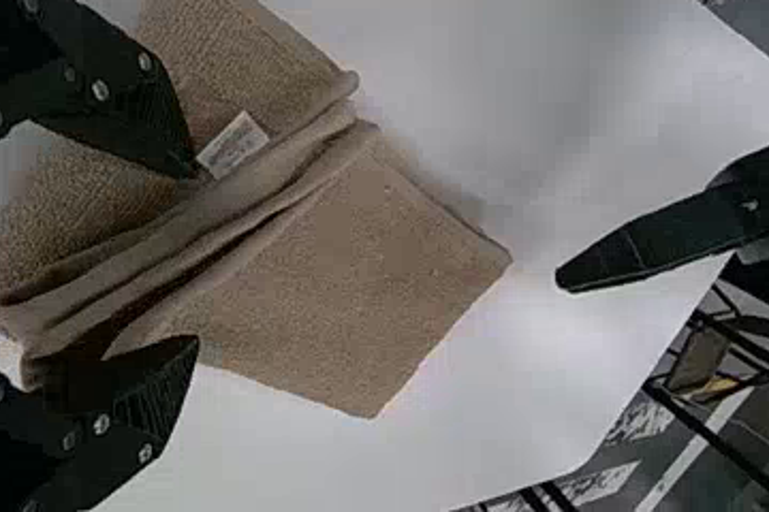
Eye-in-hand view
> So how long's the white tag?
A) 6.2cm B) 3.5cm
B
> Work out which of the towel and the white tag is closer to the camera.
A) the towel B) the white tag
B
